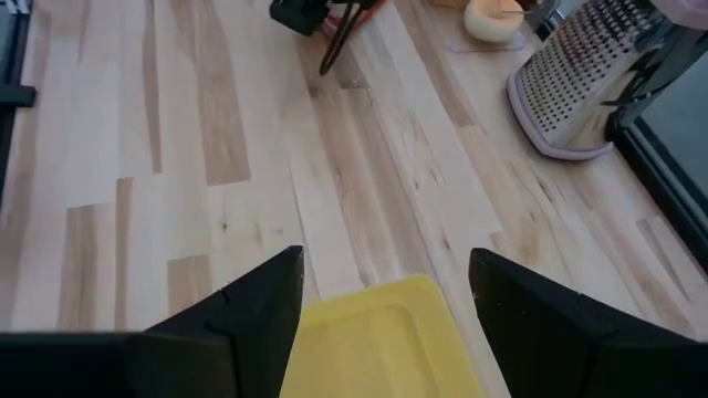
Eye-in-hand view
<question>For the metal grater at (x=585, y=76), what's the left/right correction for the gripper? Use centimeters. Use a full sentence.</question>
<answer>Seen from the wrist camera, the metal grater at (x=585, y=76) is offset from the fingertips by 24.1 centimeters to the right.</answer>
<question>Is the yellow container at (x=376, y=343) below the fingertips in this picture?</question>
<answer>Yes.</answer>
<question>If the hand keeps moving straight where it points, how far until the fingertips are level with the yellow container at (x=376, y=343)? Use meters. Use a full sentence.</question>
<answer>For the fingertips to be even with the yellow container at (x=376, y=343), the arm must advance 0.168 meters.</answer>
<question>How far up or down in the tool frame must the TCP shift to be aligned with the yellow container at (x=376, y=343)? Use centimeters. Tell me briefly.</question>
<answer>Shift 18.3 centimeters down.</answer>
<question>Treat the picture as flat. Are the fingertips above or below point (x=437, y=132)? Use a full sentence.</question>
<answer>The fingertips appear below point (x=437, y=132) in the picture.</answer>
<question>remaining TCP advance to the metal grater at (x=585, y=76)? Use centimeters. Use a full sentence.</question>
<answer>The forward distance from the fingertips along the gripper's axis to the metal grater at (x=585, y=76) is 31.7 centimeters.</answer>
